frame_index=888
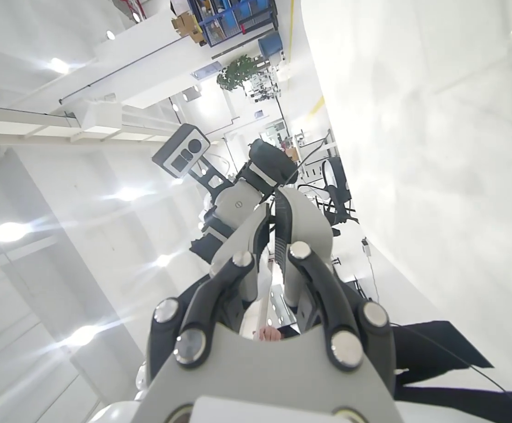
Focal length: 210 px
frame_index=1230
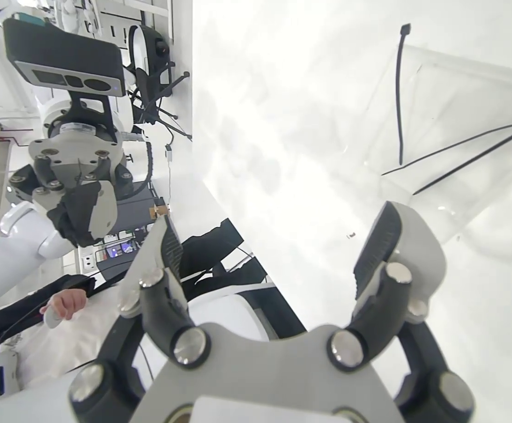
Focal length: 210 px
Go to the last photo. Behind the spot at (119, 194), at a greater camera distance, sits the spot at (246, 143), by 12 cm.
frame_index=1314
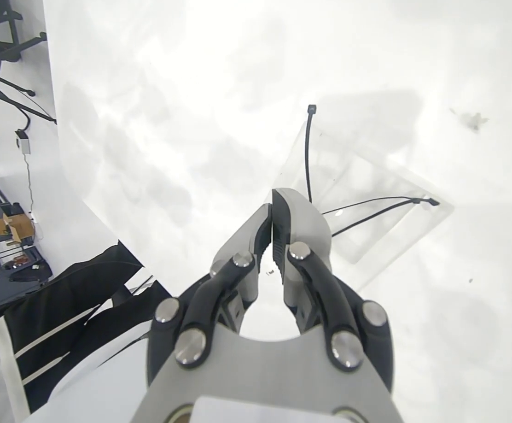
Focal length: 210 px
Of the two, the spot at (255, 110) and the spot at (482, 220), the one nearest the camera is the spot at (482, 220).
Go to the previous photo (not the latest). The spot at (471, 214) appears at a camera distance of 13 cm.
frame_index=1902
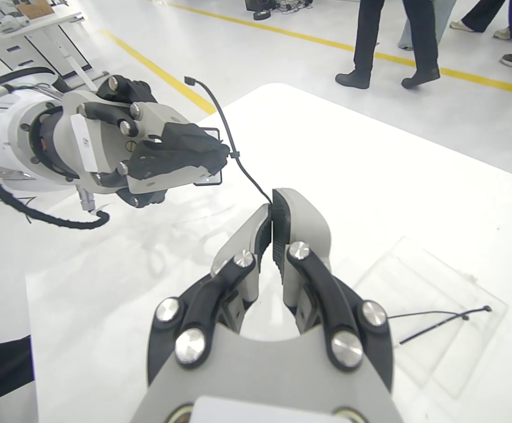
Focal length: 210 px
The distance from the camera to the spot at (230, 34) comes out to 267 cm.
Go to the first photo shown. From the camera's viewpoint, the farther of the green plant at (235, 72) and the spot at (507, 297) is the green plant at (235, 72).
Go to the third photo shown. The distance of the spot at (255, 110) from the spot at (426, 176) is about 14 cm.
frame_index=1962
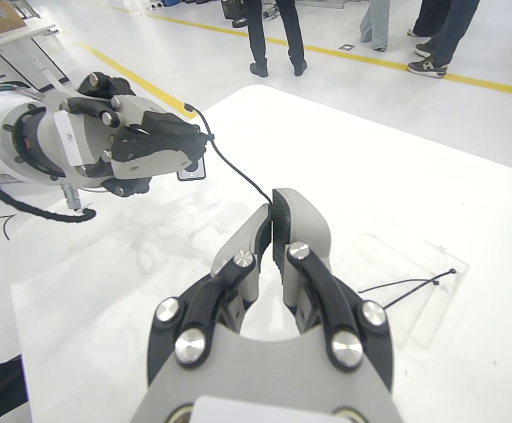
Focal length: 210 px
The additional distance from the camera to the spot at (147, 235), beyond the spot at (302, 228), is 24 cm.
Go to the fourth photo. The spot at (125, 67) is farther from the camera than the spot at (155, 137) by 247 cm.
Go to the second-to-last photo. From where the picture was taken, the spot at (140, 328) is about 26 cm away.
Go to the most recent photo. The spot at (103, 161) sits 15 cm from the camera.
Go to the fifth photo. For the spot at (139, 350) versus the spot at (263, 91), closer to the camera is the spot at (139, 350).
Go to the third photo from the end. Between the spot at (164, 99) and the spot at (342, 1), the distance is 19 cm.
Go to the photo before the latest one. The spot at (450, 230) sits 24 cm from the camera.
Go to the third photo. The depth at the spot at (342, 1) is 12 cm.
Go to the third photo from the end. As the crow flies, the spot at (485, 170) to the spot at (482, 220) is 3 cm.
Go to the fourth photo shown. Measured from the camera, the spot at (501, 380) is 17 cm away.
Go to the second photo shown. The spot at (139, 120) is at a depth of 221 cm.
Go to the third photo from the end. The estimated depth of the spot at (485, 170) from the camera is 11 cm.
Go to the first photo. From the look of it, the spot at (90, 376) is 404 cm from the camera.
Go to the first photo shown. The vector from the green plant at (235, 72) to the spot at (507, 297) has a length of 616 cm.
